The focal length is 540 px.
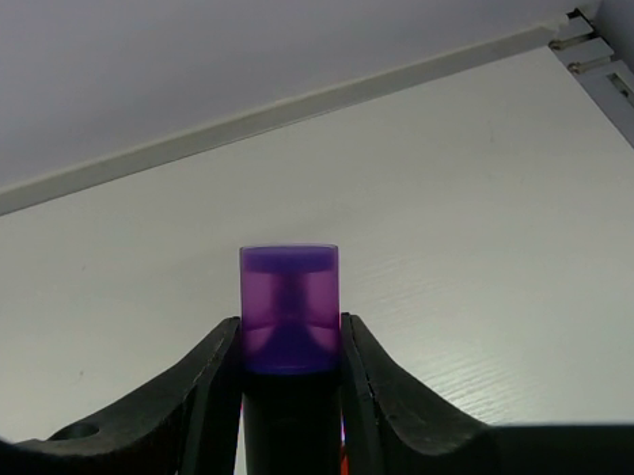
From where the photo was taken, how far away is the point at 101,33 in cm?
35.3

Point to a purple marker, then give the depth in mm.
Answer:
(289, 288), 130 mm

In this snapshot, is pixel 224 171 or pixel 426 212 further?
pixel 224 171

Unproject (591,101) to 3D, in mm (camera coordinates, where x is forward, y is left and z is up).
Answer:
(385, -195, 97)

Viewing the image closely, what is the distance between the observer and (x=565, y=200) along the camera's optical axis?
1.123 ft

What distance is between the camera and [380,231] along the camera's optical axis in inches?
13.61

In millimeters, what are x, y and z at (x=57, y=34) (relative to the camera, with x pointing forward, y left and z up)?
(346, 167, 130)

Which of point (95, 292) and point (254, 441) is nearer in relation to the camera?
point (254, 441)

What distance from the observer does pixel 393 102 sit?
0.409m

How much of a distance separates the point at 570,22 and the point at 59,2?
39.2 cm

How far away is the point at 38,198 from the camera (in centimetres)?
40.7

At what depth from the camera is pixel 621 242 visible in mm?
321

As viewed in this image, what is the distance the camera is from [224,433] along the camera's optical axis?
0.099 m

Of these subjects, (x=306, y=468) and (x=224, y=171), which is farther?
(x=224, y=171)

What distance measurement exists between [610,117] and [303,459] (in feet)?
1.212

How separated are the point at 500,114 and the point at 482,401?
211 millimetres

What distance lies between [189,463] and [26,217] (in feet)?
1.236

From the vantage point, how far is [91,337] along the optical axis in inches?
12.87
